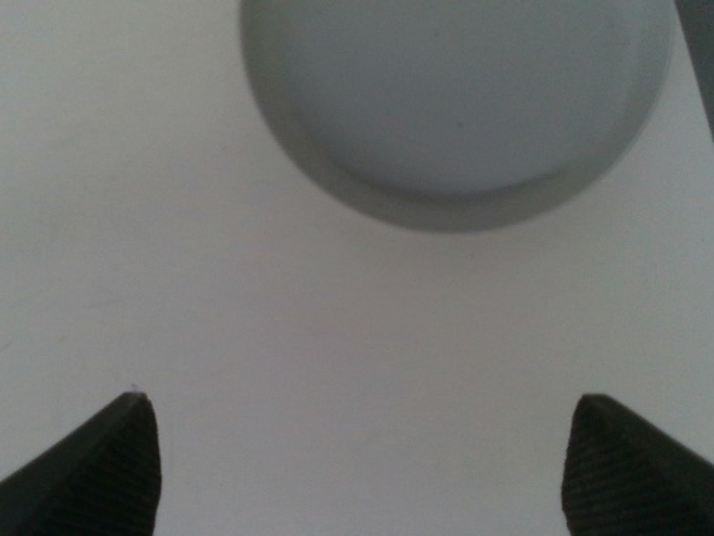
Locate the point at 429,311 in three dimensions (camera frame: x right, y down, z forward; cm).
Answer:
(3.2, 2.0, 30.3)

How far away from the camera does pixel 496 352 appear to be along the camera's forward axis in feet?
0.992

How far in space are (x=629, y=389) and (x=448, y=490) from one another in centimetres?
9.0

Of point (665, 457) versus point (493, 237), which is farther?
point (493, 237)

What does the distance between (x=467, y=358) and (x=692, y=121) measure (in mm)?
146

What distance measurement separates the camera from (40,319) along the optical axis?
29.6cm

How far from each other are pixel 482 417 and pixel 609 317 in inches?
2.79

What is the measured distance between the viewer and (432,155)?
1.005ft

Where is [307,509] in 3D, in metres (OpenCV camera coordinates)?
(-0.022, 0.106, 0.293)

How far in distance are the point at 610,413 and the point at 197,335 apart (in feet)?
0.722

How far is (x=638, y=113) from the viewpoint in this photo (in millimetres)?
307

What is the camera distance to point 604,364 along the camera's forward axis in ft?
0.994

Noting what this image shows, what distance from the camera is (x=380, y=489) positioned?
29.5 centimetres

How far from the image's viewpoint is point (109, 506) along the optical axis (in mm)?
94

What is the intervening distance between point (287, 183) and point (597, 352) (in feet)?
0.513

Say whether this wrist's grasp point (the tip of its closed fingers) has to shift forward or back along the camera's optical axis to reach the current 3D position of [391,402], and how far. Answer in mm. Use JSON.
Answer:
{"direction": "forward", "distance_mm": 180}

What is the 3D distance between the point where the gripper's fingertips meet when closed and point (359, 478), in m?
0.186

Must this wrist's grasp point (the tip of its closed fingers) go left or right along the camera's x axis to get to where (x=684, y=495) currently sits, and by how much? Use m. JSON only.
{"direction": "right", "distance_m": 0.041}

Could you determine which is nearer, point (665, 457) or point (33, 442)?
point (665, 457)

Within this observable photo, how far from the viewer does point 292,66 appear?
30.9 centimetres

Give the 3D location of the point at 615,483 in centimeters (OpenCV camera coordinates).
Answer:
(3.8, 3.2, 10.2)

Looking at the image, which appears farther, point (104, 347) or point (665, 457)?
point (104, 347)

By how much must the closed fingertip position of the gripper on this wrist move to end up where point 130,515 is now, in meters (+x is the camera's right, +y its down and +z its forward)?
(-0.035, 0.006, -0.016)

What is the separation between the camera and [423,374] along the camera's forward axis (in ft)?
0.986

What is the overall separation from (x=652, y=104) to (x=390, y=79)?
11.6 cm
